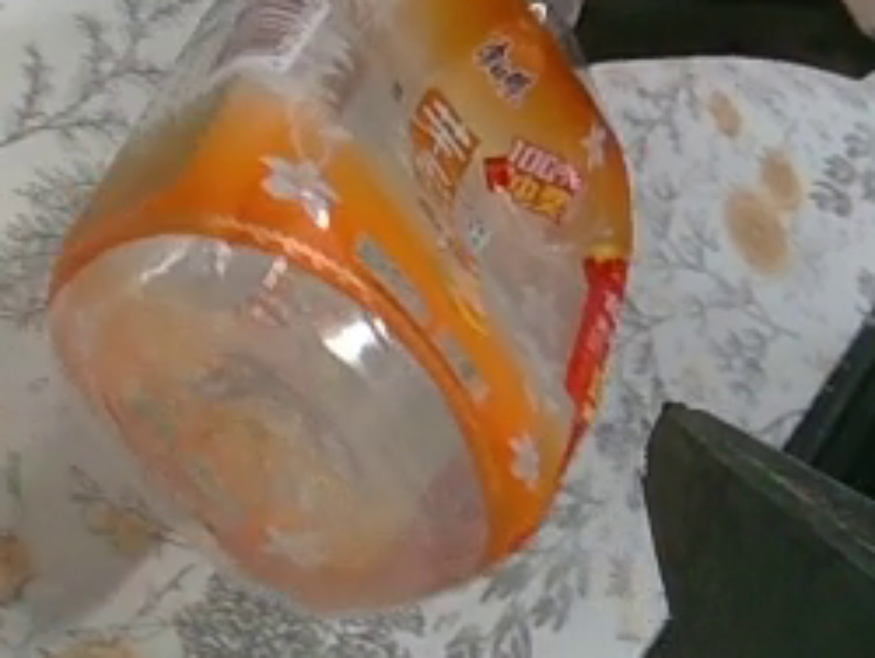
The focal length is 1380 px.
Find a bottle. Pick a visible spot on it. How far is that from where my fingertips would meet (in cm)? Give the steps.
Where the fingertips would meet: at (247, 434), depth ≈ 14.9 cm
Bottle: at (344, 264), depth ≈ 23.4 cm
Ahead = object depth − fingertip depth = 23.4 − 14.9 = 8.5 cm
Right of the fingertips ≈ 1.6 cm
Down from the fingertips ≈ -1.9 cm
Straight-line distance = √(ahead² + right² + down²) = √(8.5² + 1.6² + (-1.9)²) = 8.9 cm
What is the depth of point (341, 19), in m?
0.285
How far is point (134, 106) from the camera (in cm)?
41.0
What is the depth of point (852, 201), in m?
0.631
